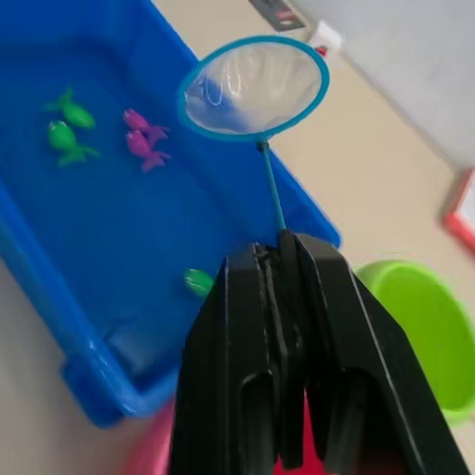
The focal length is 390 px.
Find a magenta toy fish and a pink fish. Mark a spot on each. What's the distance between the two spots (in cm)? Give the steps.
Magenta toy fish: pixel (140, 145), depth ~ 30.8 cm
Pink fish: pixel (135, 121), depth ~ 31.5 cm
Difference across the image ~ 2.3 cm
Depth difference = 31.5 - 30.8 = 0.7 cm
Total distance = sqrt(difference across the image**2 + depth difference**2) = sqrt(2.3**2 + 0.7**2) = 2.4 cm
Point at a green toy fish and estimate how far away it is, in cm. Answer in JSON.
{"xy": [199, 281], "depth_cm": 27.7}
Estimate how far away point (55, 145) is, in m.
0.273
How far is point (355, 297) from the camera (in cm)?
6.6
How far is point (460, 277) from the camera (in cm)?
51.5
